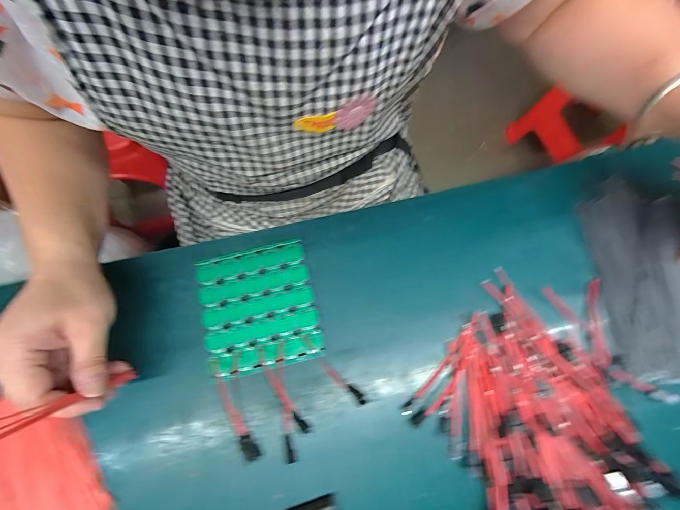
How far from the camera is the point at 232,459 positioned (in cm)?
25.5

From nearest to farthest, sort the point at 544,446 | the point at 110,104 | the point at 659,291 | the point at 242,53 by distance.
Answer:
the point at 242,53, the point at 110,104, the point at 544,446, the point at 659,291

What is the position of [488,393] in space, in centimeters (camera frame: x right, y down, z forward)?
(13.6, 12.7, 26.3)

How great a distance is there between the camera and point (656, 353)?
273mm

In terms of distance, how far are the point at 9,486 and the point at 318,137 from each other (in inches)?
15.79

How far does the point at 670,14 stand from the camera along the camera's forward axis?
0.759 feet

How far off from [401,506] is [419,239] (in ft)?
0.804

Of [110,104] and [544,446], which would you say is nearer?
[110,104]

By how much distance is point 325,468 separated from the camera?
25.7 cm

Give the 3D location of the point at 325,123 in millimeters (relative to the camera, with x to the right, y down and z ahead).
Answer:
(-13, -113, 247)

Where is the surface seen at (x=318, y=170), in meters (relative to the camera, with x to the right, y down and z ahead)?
(-0.023, -0.094, 0.318)

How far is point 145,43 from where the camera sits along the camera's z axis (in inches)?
6.99

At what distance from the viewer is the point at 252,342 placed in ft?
0.913

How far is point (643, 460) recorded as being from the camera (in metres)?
0.236

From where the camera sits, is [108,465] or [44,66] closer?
[44,66]

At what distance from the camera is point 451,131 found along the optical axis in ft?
4.360

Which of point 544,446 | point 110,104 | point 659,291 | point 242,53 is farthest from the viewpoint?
point 659,291

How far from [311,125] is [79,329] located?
9.73 inches

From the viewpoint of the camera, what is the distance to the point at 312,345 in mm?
276

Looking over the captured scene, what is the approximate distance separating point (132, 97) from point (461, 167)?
4.401ft

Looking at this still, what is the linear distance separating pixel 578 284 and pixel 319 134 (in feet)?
0.988

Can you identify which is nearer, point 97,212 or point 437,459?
point 437,459

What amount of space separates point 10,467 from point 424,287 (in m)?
0.398
